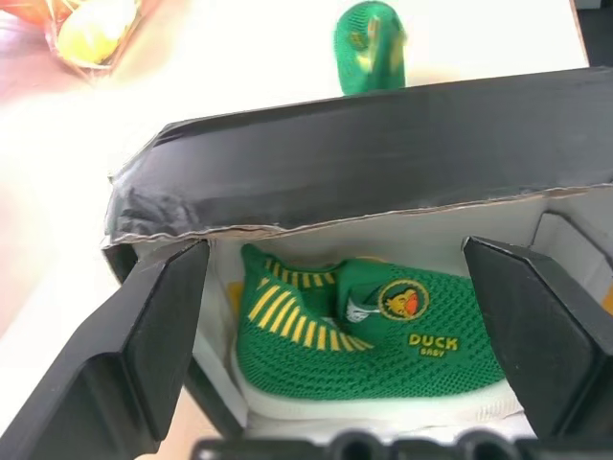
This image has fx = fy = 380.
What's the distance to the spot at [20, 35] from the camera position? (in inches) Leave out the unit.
15.8
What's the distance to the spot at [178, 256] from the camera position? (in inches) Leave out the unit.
3.3
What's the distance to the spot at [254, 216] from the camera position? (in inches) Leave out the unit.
3.6
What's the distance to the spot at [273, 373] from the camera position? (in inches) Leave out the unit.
6.2
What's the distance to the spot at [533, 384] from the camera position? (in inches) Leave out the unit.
3.0
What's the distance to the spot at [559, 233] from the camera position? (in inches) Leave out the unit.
5.7
